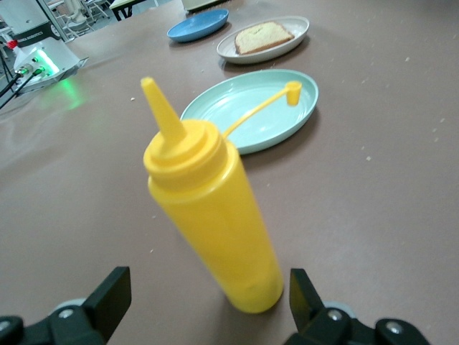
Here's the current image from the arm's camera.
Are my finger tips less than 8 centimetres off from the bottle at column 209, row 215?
yes
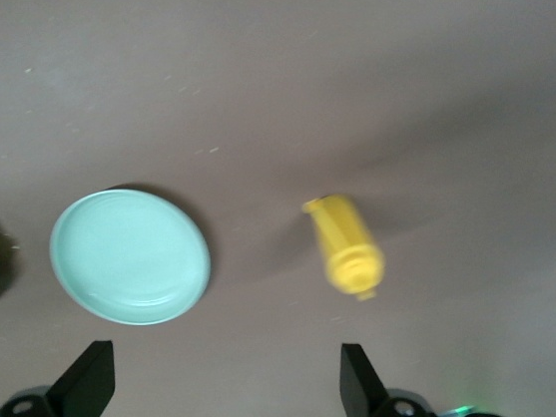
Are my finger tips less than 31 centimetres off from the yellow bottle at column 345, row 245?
yes
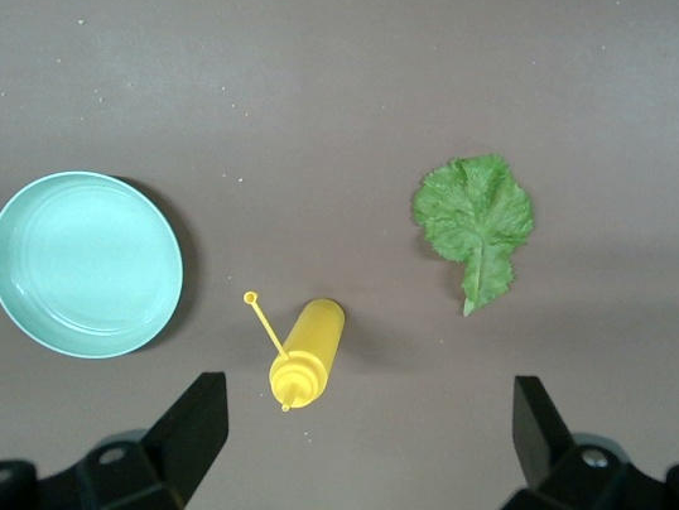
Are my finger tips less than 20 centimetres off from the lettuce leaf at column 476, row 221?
no
